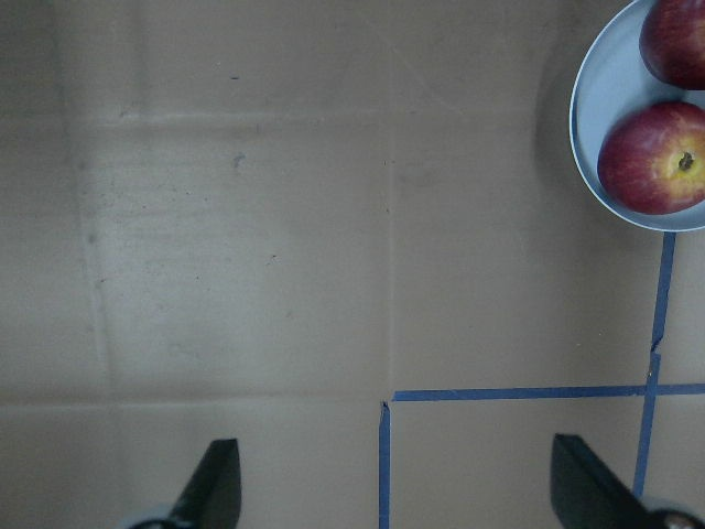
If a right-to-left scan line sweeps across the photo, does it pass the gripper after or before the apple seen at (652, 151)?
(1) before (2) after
2

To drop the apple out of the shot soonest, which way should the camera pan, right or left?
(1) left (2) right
1

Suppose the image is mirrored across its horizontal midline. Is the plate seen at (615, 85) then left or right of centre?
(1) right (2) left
1

